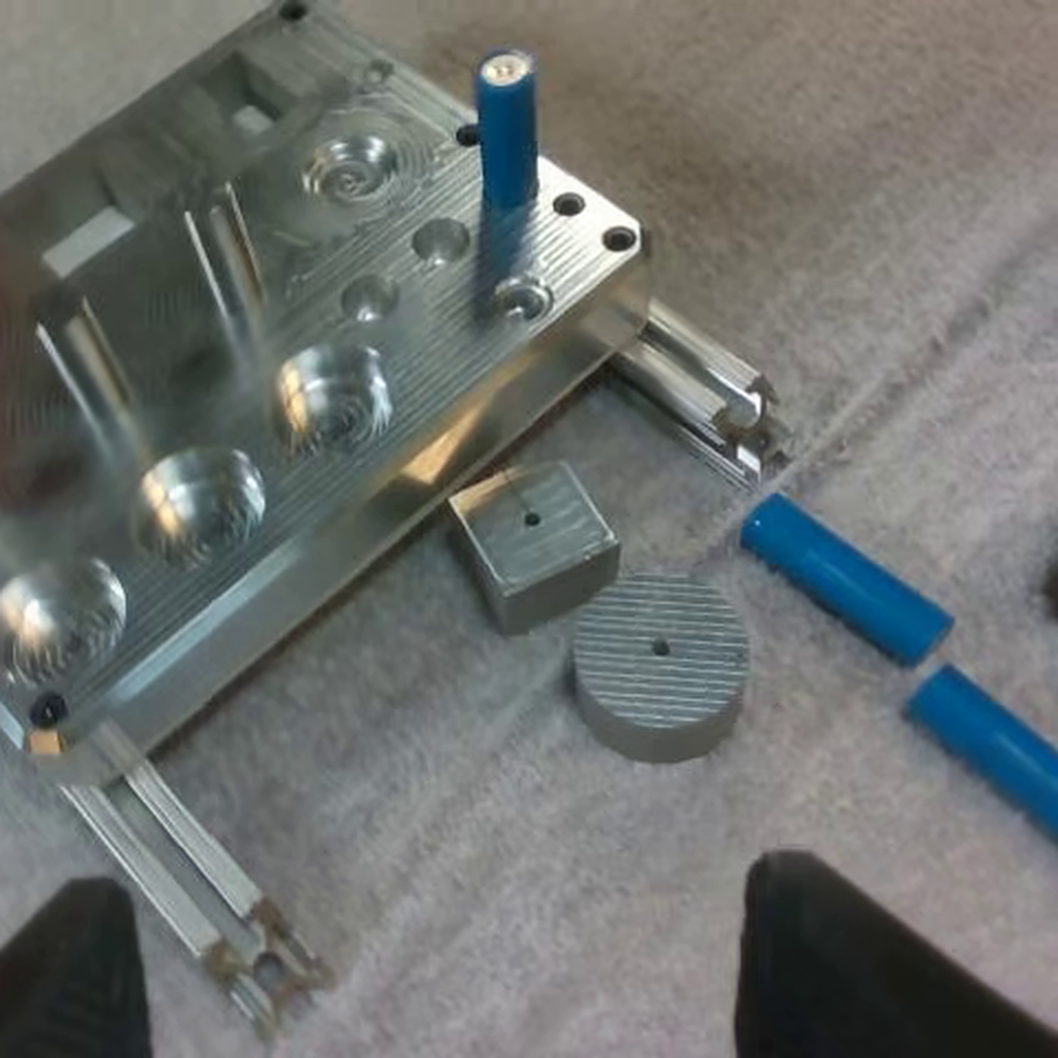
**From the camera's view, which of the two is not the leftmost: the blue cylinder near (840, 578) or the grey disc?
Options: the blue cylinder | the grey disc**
the blue cylinder

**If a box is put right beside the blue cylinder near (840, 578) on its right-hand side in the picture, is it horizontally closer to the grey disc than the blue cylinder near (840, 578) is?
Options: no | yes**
no

